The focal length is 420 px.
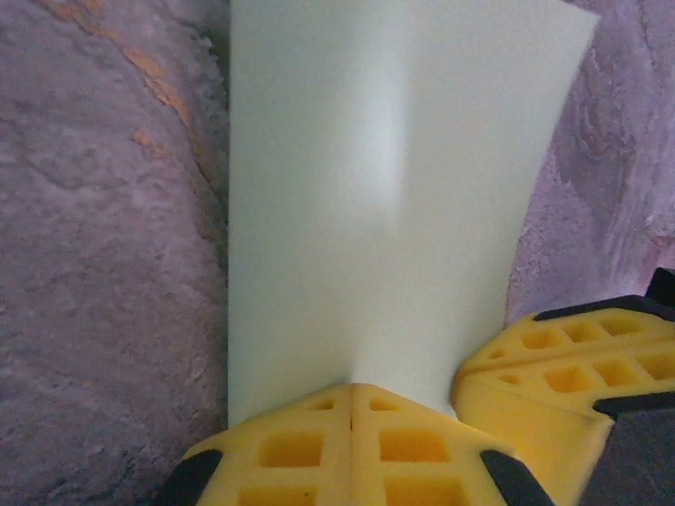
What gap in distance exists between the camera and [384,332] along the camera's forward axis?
0.095 m

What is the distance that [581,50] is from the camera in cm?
12.5

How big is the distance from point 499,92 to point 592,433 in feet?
0.274

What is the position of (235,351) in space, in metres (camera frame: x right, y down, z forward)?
(-0.018, 0.017, 0.070)

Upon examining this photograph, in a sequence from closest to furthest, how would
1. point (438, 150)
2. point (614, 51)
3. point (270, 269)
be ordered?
point (270, 269)
point (438, 150)
point (614, 51)

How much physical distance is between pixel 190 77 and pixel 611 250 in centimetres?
20.6

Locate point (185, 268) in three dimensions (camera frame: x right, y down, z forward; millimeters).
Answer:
(-23, 2, 61)

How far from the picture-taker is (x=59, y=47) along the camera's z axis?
1.79 inches

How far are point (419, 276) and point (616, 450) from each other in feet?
0.202

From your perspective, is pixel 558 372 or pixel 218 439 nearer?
pixel 218 439

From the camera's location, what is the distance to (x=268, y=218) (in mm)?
68

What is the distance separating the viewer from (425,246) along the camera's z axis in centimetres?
9.7

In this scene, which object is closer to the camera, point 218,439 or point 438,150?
point 218,439

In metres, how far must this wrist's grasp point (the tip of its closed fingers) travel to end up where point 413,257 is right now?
0.037

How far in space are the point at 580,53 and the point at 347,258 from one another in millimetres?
105

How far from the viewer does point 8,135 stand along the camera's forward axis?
4.5 cm

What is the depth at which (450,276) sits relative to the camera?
0.355 feet

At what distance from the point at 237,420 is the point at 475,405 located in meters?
0.073

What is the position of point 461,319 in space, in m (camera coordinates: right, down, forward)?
(0.034, 0.019, 0.118)

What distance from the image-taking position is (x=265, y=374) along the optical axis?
7.6 cm

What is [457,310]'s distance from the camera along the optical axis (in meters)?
0.115

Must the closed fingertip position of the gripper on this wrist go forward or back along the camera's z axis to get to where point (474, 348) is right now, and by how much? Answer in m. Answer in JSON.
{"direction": "forward", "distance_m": 0.035}

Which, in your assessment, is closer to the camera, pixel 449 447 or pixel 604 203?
pixel 449 447

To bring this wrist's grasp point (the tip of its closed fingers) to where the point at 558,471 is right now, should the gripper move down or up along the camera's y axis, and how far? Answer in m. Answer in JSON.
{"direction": "down", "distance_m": 0.019}

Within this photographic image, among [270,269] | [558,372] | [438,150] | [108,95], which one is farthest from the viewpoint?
[558,372]

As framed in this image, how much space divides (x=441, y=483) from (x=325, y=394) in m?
0.031

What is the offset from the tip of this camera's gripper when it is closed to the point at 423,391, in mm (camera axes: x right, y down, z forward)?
(21, 3, 21)
